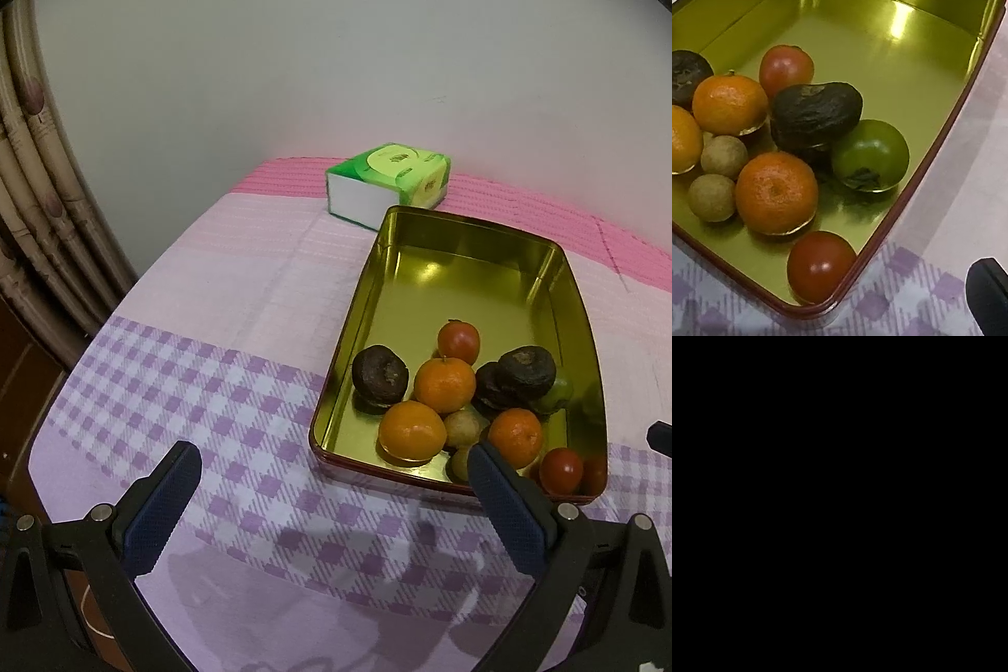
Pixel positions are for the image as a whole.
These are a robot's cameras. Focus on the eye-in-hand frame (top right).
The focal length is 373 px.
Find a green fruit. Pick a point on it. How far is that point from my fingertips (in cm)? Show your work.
Where the fingertips would meet: at (816, 255), depth ~ 12.9 cm
Green fruit: at (871, 155), depth ~ 16.8 cm
Forward = object depth - fingertip depth = 16.8 - 12.9 = 3.9 cm
Right of the fingertips ~ 2.5 cm
Down from the fingertips ~ -3.5 cm
Straight-line distance = sqrt(forward**2 + right**2 + down**2) = sqrt(3.9**2 + 2.5**2 + (-3.5)**2) = 5.8 cm
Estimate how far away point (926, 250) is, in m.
0.175
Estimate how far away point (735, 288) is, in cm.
16.9
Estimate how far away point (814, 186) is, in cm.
17.0
